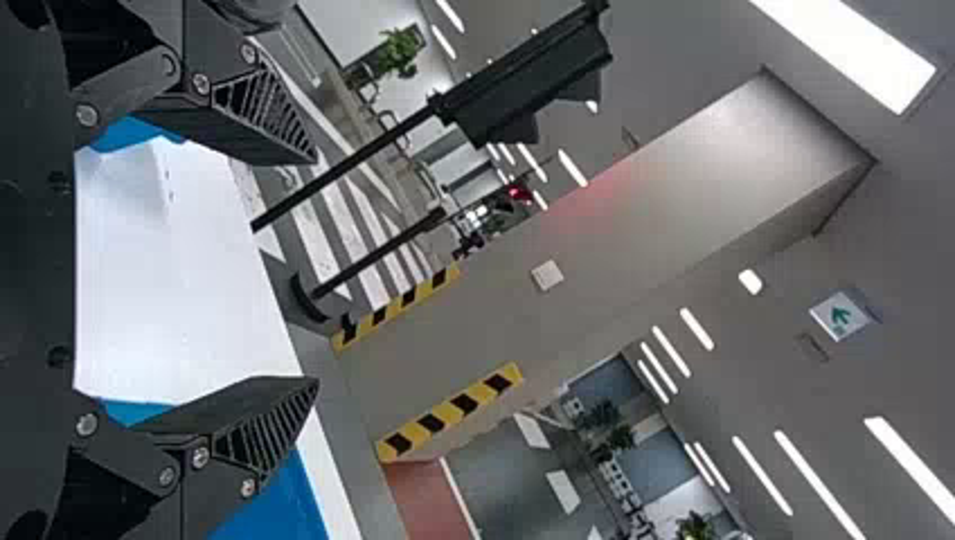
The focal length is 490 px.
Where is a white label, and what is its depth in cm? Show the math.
Position in the image: (836, 313)
Edge pixels: (826, 330), (855, 302)
Size in pixels = √((855 − 826)² + (330 − 302)²) = 40 px
Real size ≈ 24.5 cm
Distance from the camera = focal length × real size ÷ size in pixels = 490 × 24.5 ÷ 40 = 300.1 cm
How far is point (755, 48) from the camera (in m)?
2.503
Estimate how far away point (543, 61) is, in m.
2.069
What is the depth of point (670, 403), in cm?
976.6
